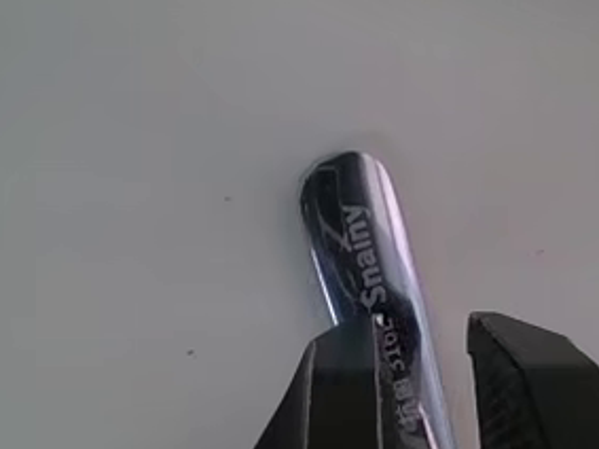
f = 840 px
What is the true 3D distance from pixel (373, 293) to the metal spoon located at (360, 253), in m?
0.006 m
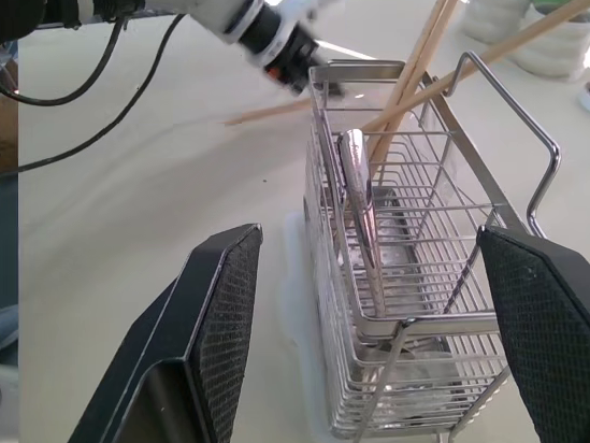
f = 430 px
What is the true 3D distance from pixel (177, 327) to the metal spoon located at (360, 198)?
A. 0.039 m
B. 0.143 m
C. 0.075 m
B.
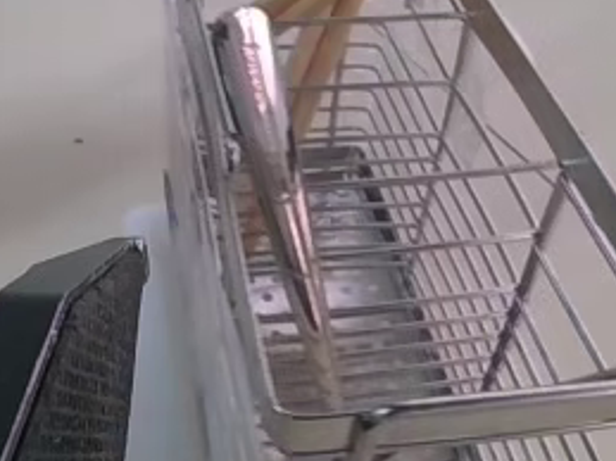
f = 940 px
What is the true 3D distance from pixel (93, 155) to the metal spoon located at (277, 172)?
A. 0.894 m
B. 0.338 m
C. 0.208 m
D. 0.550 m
C.
